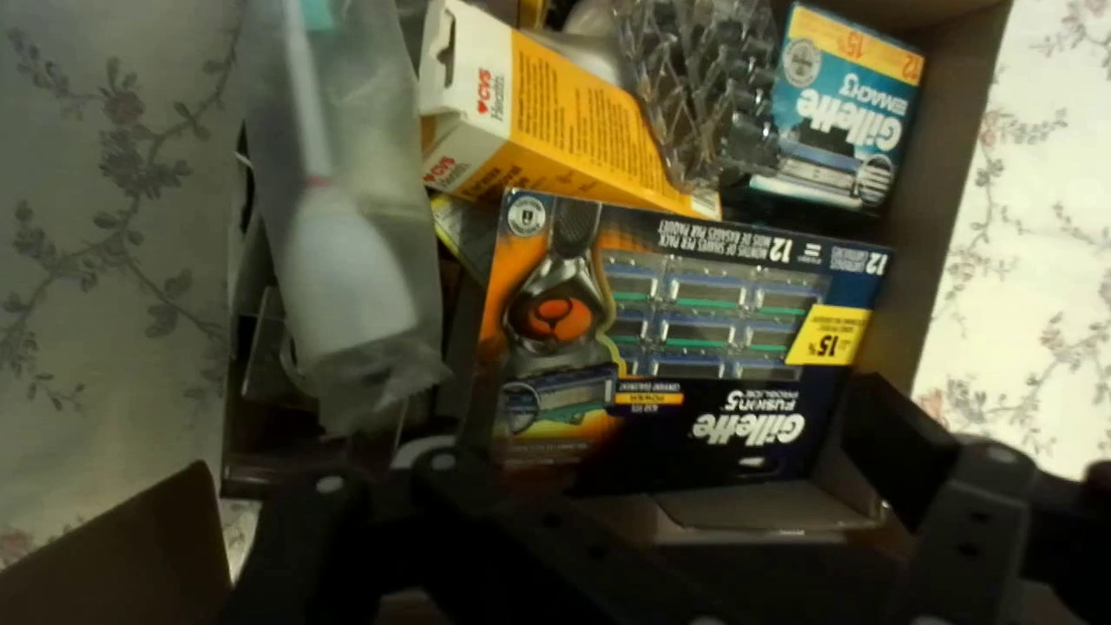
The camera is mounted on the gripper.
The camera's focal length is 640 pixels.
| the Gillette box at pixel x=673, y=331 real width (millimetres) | 125 |
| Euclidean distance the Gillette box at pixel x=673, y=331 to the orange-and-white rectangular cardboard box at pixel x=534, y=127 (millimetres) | 104 |
